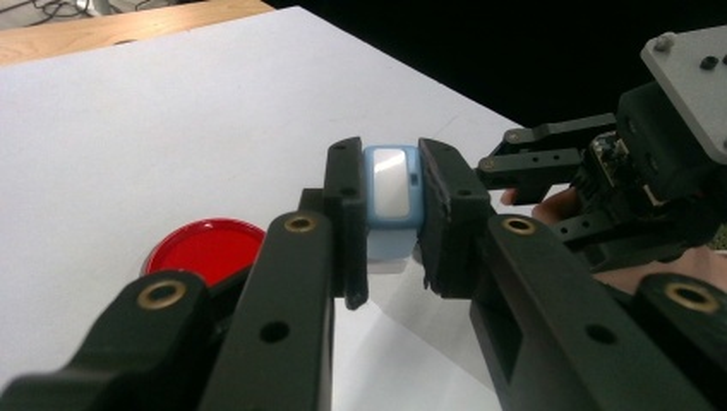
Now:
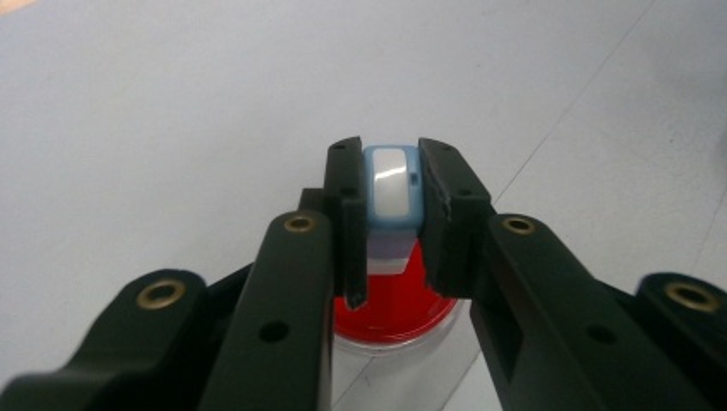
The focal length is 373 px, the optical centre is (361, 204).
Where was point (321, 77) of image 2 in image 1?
[198, 154]
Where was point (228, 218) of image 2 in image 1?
[101, 249]
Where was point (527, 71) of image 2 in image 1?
hidden
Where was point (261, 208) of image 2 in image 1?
[131, 242]
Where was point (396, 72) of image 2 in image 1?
[259, 155]
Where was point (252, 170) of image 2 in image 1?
[129, 215]
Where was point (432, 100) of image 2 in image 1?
[283, 175]
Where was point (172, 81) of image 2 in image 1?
[69, 147]
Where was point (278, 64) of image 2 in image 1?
[165, 142]
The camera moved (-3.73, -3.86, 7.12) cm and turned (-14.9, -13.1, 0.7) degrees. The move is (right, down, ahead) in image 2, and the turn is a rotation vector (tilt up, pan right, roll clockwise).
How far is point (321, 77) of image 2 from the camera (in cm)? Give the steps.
In image 1: (198, 154)
Lens distortion: small
Corrected for the turn = (198, 154) rotated by (14.9, 13.1, -0.7) degrees = (284, 58)
Shift in x = 284 - 321 = -37 px
Pixels from centre = 284 - 361 = -77 px
Depth = (focal length * move right - pixels from centre * move ahead) / shift = (373 * (-3.73) - (-77) * 7.12) / (-37) = (-1391.29 - (-548.24)) / (-37) = -843.05 / (-37) = 22.8 cm
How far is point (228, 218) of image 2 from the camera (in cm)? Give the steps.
In image 1: (101, 249)
Lens distortion: small
Corrected for the turn = (101, 249) rotated by (14.9, 13.1, -0.7) degrees = (212, 154)
Shift in y = 154 - 218 = -64 px
Pixels from centre = 154 - 204 = -50 px
Depth = (focal length * move down - pixels from centre * move ahead) / shift = (373 * (-3.86) - (-50) * 7.12) / (-64) = (-1439.78 - (-356)) / (-64) = -1083.78 / (-64) = 16.9 cm
